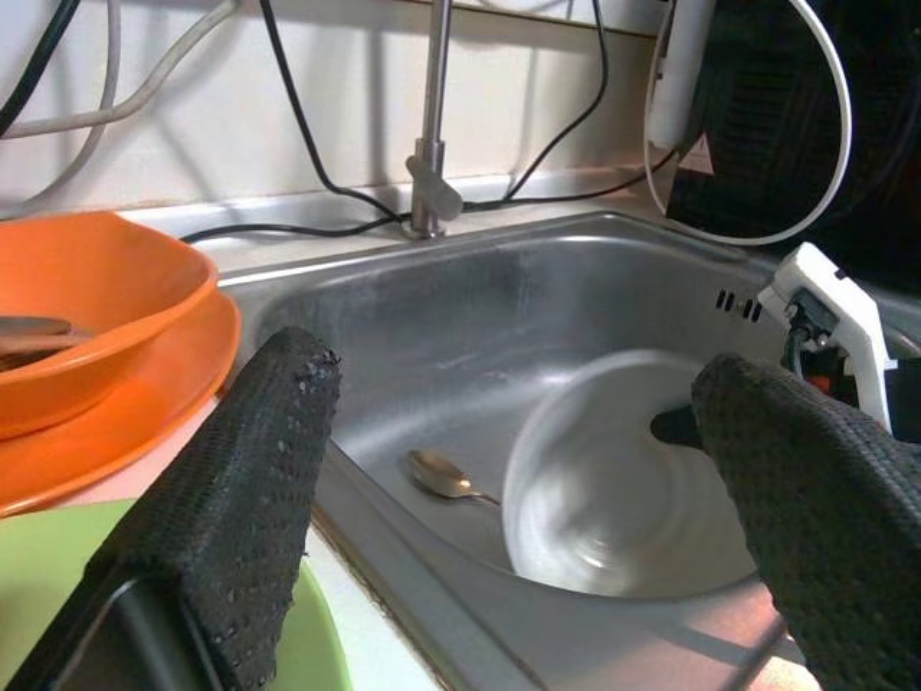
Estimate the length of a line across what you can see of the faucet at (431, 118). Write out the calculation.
Real span ≈ 16.2 cm
Endpoints: (428, 48), (436, 236)
Span in the image = √((436 − 428)² + (236 − 48)²) = 188 px
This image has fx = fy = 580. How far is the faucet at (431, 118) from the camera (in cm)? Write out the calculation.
Distance from the camera = focal length × real span ÷ span in the image = 580 × 16.2 ÷ 188 = 50.0 cm
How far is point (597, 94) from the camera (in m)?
0.708
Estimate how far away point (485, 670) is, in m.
0.188
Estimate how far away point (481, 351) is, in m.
0.599
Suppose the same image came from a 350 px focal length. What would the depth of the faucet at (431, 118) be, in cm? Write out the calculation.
Distance from the camera = focal length × real span ÷ span in the image = 350 × 16.2 ÷ 188 = 30.2 cm
